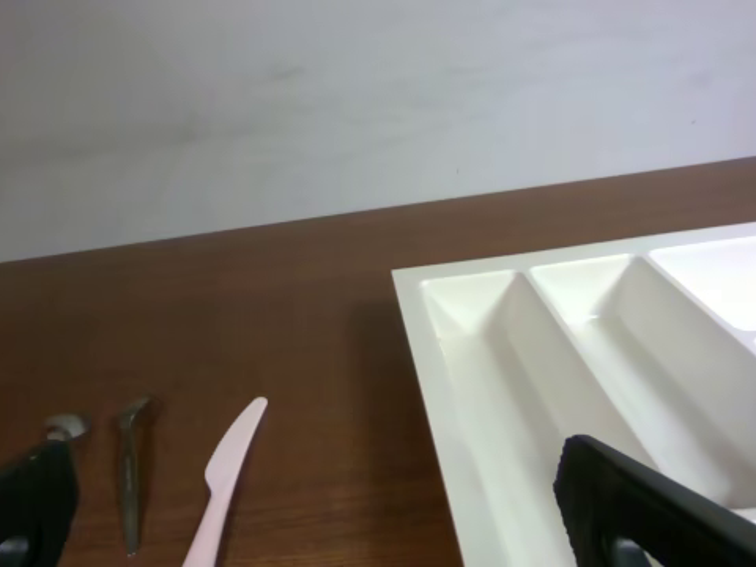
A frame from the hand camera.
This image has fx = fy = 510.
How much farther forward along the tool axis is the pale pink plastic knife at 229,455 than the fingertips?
16.8 centimeters.
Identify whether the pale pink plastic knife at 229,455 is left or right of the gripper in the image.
Left.
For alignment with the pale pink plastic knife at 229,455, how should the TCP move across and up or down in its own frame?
Left 5.5 centimeters, then down 16.3 centimeters.
